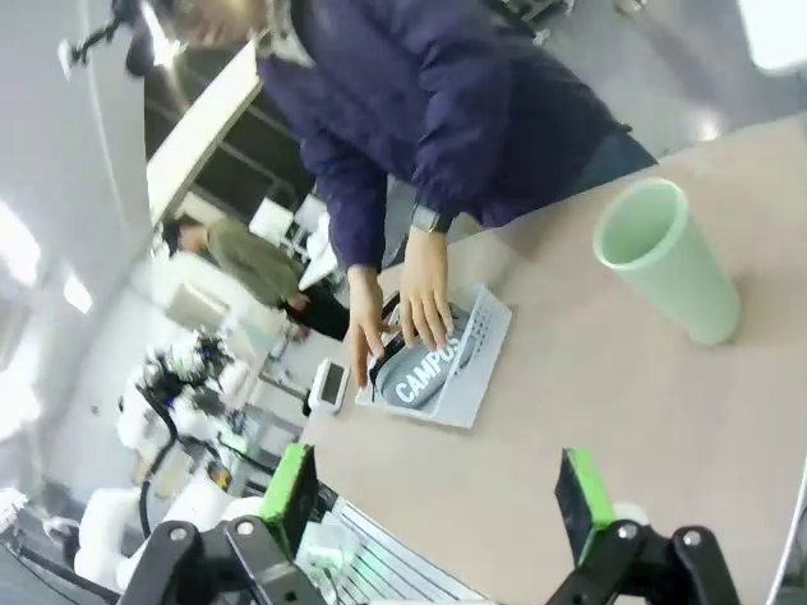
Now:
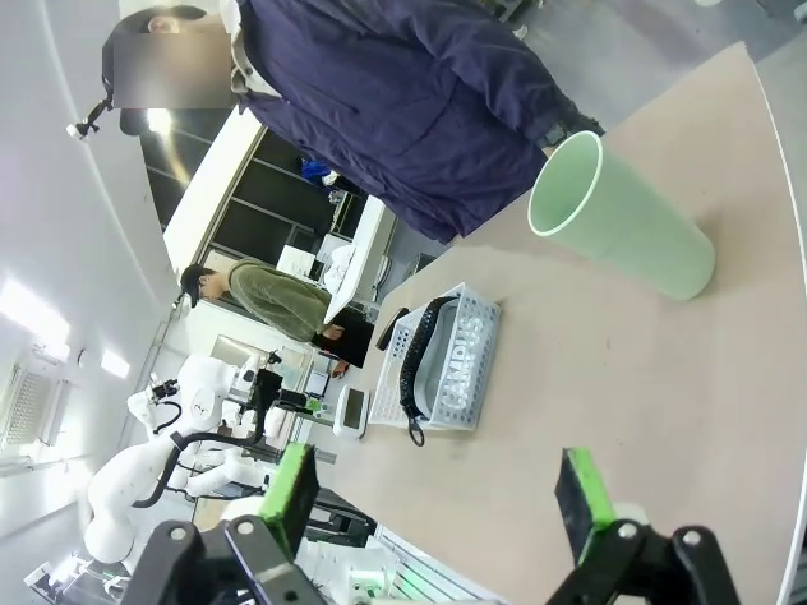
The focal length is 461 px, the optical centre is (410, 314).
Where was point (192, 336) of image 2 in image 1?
[157, 276]
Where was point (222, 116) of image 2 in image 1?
[225, 60]
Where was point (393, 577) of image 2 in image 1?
[351, 558]
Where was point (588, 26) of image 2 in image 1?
[611, 42]
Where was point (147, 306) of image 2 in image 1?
[118, 241]
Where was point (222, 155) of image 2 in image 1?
[218, 100]
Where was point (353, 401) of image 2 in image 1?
[332, 376]
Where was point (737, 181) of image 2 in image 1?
[771, 249]
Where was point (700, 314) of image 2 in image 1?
[720, 362]
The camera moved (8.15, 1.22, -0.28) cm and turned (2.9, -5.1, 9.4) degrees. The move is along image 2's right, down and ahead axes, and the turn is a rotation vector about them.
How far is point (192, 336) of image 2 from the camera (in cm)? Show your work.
Match in image 1: (157, 276)
Lens distortion: too large to triangulate
Depth by eye ≈ 563.5 cm
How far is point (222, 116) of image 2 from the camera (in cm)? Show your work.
Match in image 1: (225, 60)
Lens distortion: too large to triangulate
Depth by eye ≈ 546.7 cm
